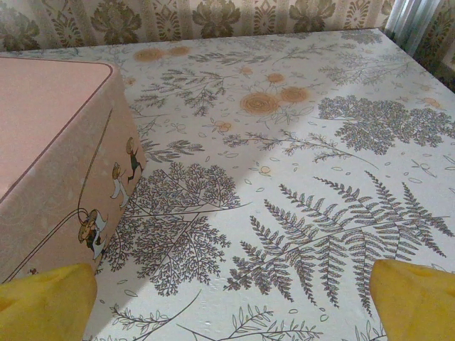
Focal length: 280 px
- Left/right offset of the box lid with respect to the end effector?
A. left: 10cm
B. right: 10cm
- A. left: 10cm
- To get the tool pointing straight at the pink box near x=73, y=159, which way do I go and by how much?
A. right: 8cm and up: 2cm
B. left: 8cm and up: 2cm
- B. left: 8cm and up: 2cm
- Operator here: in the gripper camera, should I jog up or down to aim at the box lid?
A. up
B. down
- A. up
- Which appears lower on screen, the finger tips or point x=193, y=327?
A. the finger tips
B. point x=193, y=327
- B. point x=193, y=327
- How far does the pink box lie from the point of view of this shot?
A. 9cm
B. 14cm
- B. 14cm
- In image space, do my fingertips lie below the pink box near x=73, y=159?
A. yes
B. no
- A. yes
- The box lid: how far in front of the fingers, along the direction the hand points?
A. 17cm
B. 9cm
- B. 9cm
